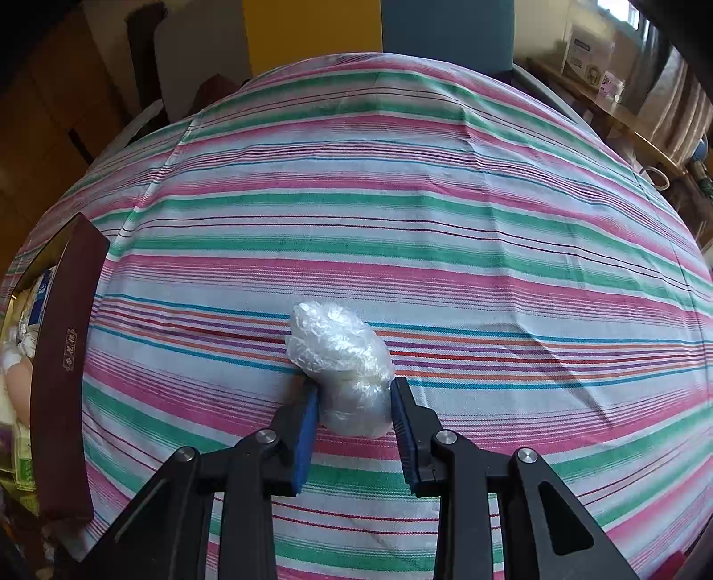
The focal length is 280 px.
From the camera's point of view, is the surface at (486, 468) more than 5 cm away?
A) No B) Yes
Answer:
B) Yes
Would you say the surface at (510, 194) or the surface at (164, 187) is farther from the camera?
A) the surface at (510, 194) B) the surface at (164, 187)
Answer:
B) the surface at (164, 187)
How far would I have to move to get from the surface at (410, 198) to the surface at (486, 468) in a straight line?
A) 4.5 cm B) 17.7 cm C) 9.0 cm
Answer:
B) 17.7 cm
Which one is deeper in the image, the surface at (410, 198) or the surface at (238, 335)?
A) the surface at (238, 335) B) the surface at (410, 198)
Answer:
B) the surface at (410, 198)
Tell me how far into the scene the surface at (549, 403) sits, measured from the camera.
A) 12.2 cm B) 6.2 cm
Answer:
A) 12.2 cm
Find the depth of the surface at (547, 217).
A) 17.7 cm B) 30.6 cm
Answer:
A) 17.7 cm
